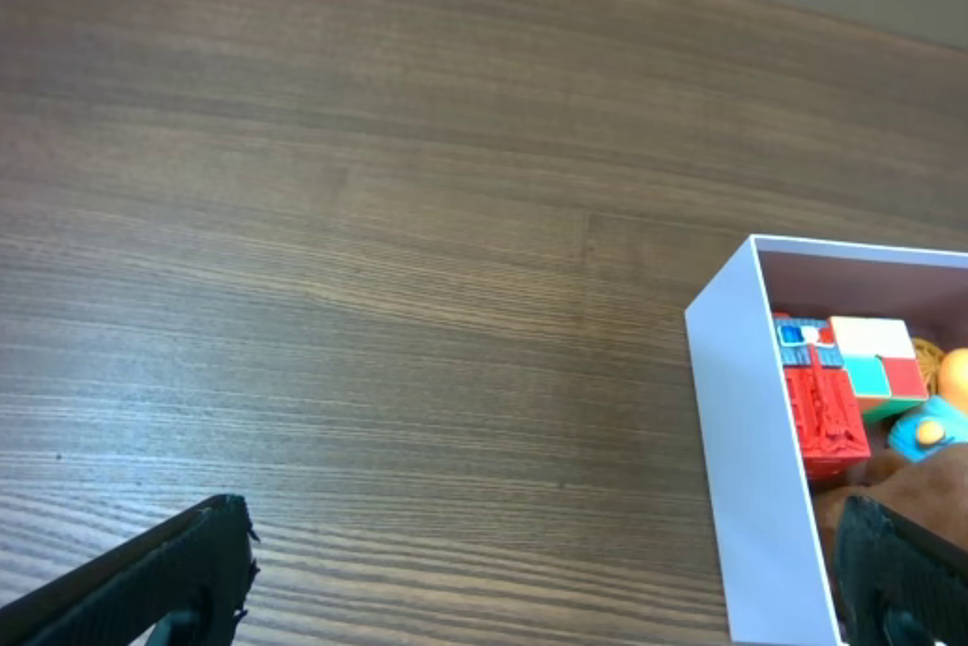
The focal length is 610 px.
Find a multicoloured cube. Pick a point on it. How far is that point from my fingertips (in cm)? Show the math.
Where the fingertips would meet: pixel (539, 526), depth ≈ 9.5 cm
Multicoloured cube: pixel (875, 345), depth ≈ 34.4 cm
Forward = object depth − fingertip depth = 34.4 − 9.5 = 24.9 cm
Right of the fingertips ≈ 18.9 cm
Down from the fingertips ≈ -1.4 cm
Distance = √(forward² + right² + down²) = √(24.9² + 18.9² + (-1.4)²) = 31.3 cm
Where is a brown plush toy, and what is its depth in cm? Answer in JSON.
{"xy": [967, 495], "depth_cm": 26.7}
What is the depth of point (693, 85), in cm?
49.4
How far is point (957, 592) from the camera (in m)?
0.067
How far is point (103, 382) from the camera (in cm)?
31.0
